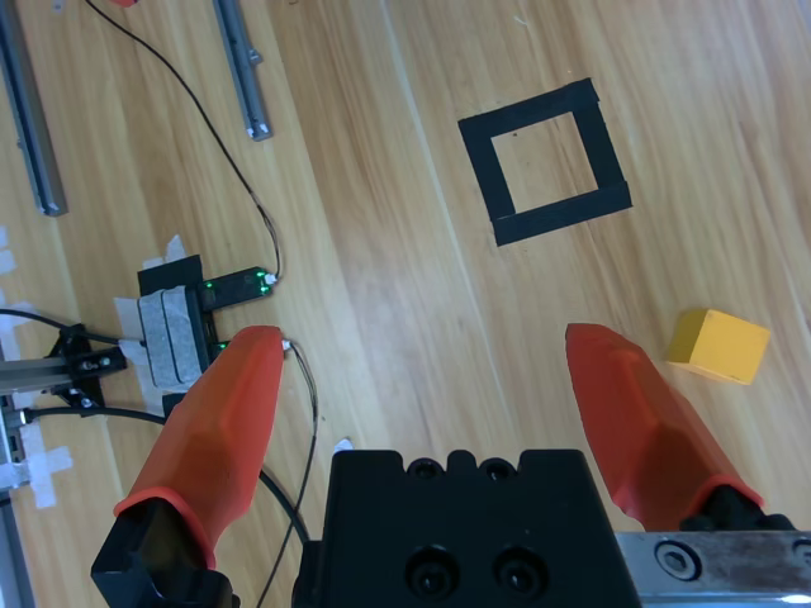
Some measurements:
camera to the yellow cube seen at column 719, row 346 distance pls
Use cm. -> 31.6 cm
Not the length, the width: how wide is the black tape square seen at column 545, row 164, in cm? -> 10.0 cm
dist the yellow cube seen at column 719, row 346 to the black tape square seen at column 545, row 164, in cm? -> 17.3 cm
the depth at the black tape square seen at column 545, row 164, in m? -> 0.371 m
